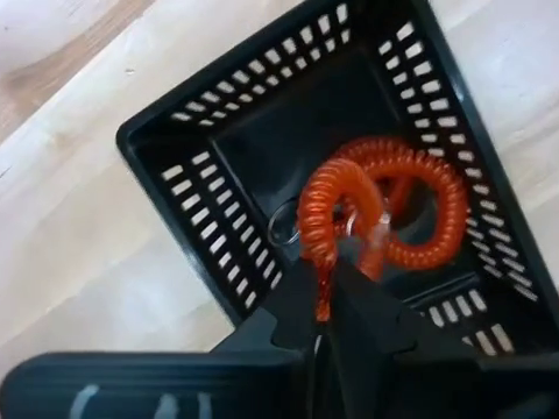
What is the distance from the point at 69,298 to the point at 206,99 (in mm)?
163

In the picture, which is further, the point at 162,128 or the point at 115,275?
the point at 115,275

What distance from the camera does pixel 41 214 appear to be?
0.713 ft

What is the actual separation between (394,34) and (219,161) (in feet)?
0.316

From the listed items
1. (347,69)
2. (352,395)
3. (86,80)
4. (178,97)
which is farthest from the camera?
(86,80)

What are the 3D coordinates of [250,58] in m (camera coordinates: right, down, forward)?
(-0.010, -0.052, 0.130)

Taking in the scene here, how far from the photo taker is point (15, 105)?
0.201m

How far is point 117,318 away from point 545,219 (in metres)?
0.240

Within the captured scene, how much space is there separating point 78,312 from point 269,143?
0.521 ft

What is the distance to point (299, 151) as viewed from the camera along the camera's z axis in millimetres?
182

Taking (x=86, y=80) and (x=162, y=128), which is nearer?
(x=162, y=128)

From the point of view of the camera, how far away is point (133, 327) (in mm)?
229

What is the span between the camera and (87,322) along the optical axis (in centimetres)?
23.4

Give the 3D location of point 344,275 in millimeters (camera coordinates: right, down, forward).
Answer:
(16, 16, 93)

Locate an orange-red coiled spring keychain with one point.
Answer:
[351, 221]

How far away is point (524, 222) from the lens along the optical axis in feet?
0.412

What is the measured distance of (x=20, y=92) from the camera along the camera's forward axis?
19.9cm

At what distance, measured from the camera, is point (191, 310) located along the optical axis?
22.0cm
